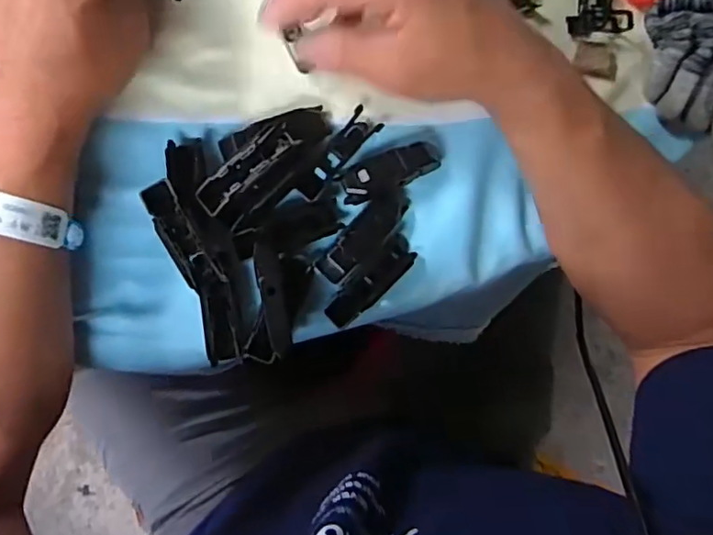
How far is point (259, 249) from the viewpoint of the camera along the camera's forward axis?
338 mm

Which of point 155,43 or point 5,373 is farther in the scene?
point 155,43

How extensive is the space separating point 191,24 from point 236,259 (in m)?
0.147

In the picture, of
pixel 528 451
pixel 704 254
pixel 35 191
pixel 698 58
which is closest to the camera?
pixel 35 191

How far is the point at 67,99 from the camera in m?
0.297

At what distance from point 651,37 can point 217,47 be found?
0.927 ft

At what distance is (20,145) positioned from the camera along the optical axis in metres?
0.293

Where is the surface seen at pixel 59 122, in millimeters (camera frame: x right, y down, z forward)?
(-151, -73, 298)

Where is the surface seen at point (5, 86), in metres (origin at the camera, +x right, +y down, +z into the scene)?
(-0.174, -0.090, 0.291)

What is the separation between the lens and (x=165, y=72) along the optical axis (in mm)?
361

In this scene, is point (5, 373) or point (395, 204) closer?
point (5, 373)

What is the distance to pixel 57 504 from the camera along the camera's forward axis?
114.6cm

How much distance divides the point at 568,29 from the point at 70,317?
36.3 centimetres

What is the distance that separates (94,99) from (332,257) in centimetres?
15.7

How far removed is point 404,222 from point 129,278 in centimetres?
17.4

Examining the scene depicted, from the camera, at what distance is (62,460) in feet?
3.759

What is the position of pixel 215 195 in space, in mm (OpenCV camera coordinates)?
(-83, -42, 346)

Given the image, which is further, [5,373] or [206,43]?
[206,43]

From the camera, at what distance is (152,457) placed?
61.8 cm

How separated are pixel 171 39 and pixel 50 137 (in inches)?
4.17

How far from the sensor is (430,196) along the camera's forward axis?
0.382 meters

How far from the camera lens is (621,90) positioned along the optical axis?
397mm

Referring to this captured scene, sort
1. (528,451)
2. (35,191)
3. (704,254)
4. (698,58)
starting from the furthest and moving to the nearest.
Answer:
(528,451), (698,58), (704,254), (35,191)
